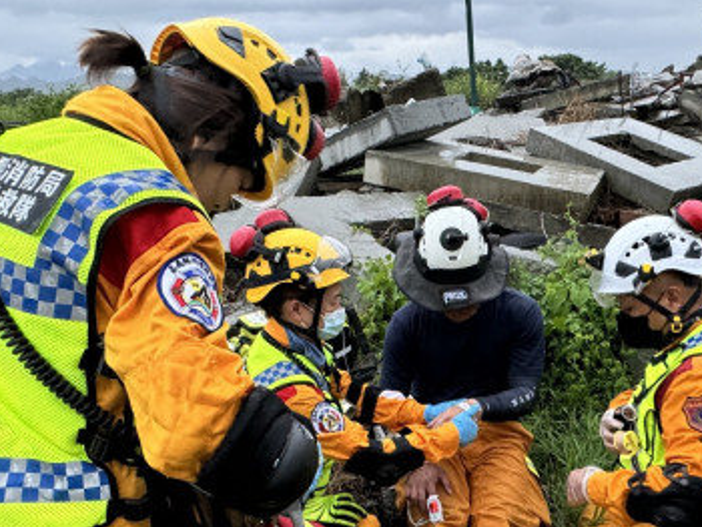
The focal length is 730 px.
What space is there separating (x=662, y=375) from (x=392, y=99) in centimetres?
868

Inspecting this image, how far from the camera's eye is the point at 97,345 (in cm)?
146

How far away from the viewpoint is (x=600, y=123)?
24.8 feet

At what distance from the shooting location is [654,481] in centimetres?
213

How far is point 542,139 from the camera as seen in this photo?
22.8 feet

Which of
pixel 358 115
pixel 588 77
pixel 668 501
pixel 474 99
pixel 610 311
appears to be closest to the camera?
pixel 668 501

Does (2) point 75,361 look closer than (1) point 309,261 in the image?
Yes

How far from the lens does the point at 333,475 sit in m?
3.78

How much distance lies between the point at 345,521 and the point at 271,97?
1818 millimetres

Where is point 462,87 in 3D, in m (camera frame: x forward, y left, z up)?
(15.79, -2.43, 3.71)

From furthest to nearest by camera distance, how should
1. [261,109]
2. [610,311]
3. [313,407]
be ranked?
[610,311] → [313,407] → [261,109]

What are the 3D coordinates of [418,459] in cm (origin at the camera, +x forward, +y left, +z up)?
(272, -26, -75)

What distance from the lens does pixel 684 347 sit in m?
2.24

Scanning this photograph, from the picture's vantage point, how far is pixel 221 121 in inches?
66.2

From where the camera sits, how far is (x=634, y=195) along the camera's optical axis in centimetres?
607

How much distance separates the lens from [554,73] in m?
14.5

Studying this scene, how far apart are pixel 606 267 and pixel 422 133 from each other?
5086mm

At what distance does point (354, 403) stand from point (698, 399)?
136 cm

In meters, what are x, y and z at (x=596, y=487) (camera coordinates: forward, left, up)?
(2.36, -0.84, -0.76)

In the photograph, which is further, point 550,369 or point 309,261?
point 550,369

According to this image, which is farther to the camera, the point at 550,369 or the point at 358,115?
the point at 358,115

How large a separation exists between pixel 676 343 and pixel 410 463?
105 centimetres

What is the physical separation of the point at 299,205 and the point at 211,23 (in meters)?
4.37
